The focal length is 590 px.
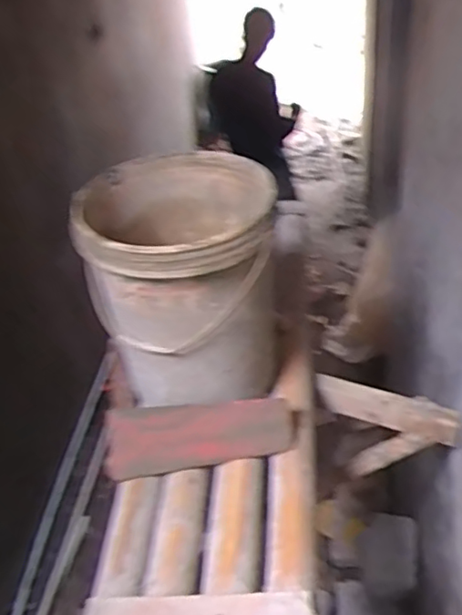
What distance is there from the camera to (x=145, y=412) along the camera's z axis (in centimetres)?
99.9

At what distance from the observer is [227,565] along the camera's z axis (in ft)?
2.750

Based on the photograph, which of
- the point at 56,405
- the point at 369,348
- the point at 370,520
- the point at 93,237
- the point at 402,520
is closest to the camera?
the point at 93,237

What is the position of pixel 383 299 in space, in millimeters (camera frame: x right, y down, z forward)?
(693, -37, 2680)

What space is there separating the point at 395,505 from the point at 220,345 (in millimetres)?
1178

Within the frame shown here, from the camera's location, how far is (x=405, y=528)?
1671 millimetres

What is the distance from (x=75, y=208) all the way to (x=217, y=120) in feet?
5.635

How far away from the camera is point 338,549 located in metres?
2.012

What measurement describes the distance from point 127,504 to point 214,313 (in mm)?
326

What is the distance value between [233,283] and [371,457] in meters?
0.524

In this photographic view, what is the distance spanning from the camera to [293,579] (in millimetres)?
801

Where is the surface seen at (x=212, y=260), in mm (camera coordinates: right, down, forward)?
(-25, -65, 816)

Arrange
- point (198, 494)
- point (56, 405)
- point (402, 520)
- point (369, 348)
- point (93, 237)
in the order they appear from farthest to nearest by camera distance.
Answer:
point (369, 348)
point (402, 520)
point (56, 405)
point (198, 494)
point (93, 237)

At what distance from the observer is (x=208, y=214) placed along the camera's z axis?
1041mm

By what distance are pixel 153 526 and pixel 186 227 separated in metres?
0.486

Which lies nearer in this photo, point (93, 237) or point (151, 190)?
point (93, 237)

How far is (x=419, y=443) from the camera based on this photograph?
1.087 m

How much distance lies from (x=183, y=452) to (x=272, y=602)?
28.3 cm

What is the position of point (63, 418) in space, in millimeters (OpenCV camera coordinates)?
(-437, 290, 1568)

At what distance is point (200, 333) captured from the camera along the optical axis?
2.958ft

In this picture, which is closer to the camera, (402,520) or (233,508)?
(233,508)

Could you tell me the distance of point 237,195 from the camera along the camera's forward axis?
40.81 inches

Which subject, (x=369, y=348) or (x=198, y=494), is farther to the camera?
(x=369, y=348)
